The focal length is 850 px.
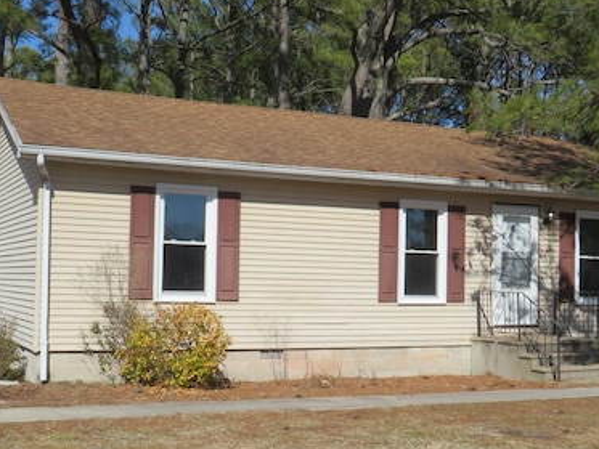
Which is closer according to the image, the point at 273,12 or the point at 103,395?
the point at 103,395

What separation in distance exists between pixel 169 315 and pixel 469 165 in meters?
5.89

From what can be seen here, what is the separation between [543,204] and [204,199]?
19.2 feet

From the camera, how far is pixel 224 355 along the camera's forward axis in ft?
37.7

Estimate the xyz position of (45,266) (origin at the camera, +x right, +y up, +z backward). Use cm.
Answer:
(-326, -55, -1092)

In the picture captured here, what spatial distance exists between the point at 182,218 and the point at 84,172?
147 cm

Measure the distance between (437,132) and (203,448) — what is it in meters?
10.4

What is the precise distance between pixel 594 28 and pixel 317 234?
5.03 meters

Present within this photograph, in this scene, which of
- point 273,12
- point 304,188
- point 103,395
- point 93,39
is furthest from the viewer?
point 273,12

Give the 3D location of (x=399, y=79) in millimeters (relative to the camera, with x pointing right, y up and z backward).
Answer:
(3062, 4459, -26346)

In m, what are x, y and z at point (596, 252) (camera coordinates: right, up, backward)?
(5.16, -0.49, -14.74)

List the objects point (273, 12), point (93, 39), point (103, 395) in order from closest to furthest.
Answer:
point (103, 395) → point (93, 39) → point (273, 12)

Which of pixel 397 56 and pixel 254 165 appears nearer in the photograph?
pixel 254 165

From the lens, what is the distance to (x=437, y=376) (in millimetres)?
13265

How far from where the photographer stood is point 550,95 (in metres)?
13.4

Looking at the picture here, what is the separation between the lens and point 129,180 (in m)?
11.4

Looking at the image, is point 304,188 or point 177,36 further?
point 177,36

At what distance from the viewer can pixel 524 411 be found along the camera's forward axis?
1001 cm

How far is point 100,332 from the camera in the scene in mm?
11155

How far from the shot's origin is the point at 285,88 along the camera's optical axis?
81.4ft

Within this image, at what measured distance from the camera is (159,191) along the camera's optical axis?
38.1 feet

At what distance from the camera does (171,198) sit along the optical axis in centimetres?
1176

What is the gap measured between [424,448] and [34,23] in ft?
55.8
